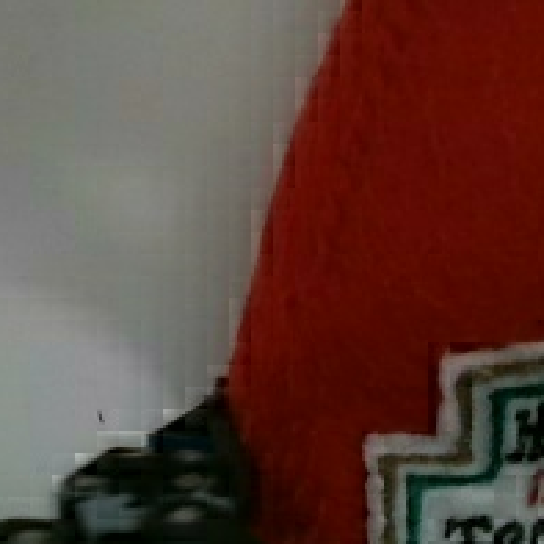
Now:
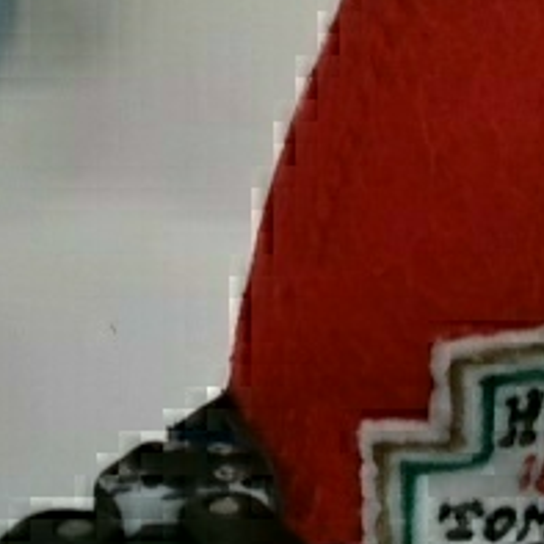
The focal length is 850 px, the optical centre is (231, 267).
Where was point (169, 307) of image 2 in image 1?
out of view
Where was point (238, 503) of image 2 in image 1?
on the gripper
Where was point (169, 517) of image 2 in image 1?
on the gripper
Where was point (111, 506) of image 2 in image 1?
on the gripper
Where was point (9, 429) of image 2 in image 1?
out of view
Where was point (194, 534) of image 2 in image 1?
on the gripper
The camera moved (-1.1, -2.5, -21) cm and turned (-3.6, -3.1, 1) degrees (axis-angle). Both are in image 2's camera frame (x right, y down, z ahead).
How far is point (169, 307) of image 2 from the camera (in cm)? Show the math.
Same point in image 1: out of view, so can't triangulate
Estimated depth ≈ 38.9 cm
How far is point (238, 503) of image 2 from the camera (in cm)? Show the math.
Same point in image 1: it moves with the camera, so can't triangulate
Estimated depth ≈ 10.8 cm
